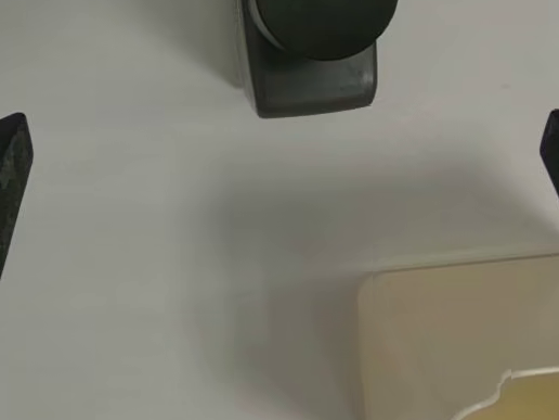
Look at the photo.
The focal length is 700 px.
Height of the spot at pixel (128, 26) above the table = 0.00 meters
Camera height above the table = 0.30 meters
